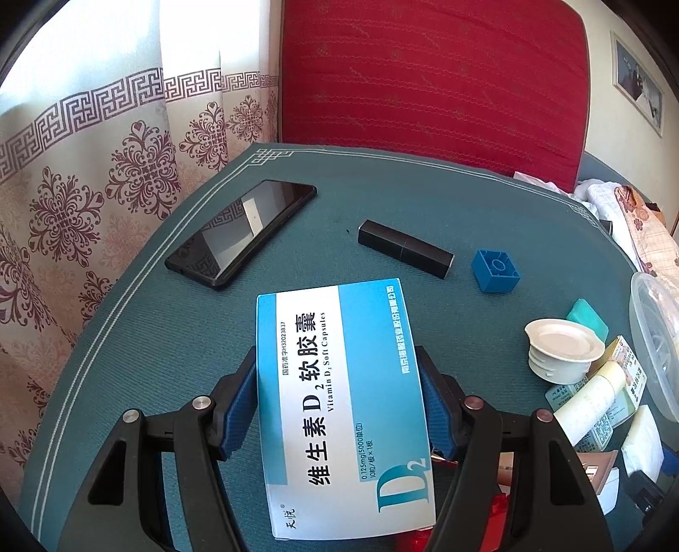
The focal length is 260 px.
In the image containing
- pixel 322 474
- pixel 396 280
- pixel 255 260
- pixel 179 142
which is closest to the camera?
pixel 322 474

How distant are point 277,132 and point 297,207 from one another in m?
0.98

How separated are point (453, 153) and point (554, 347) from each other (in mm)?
1166

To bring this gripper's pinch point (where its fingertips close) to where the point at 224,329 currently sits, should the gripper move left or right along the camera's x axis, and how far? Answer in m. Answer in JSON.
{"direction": "left", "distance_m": 0.072}

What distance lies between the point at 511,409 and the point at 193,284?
0.808 feet

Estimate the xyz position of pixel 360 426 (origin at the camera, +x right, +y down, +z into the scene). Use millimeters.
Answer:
(9, 51, 83)

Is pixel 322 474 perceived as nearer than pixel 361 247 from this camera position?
Yes

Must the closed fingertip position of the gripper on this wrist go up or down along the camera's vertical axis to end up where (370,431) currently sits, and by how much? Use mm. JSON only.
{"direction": "down", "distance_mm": 18}

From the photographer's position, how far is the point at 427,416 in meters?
0.08

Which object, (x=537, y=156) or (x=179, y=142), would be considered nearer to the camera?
(x=179, y=142)

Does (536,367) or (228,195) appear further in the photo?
(228,195)

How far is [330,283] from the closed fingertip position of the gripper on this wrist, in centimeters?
7.0

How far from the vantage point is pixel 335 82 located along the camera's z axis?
2.826 ft

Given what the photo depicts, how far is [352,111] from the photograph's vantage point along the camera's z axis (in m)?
0.94

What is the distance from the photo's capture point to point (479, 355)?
0.15 m

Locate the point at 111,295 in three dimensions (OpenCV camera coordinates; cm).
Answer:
(-20.9, 1.1, 17.9)

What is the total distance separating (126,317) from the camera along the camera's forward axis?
16.3cm

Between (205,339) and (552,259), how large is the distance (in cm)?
35.7

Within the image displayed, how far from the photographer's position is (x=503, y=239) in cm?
24.7

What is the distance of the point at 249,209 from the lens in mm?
246

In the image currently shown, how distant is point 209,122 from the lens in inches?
14.33

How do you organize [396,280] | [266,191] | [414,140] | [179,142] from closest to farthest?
[396,280] < [266,191] < [179,142] < [414,140]

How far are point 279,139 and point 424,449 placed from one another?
1219mm

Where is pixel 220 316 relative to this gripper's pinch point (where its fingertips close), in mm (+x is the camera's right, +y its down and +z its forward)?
(-79, -12, 38)

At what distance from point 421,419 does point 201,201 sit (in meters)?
0.32

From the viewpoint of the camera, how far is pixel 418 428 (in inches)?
3.18

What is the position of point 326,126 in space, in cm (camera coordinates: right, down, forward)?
(-3.4, -68.1, 98.6)
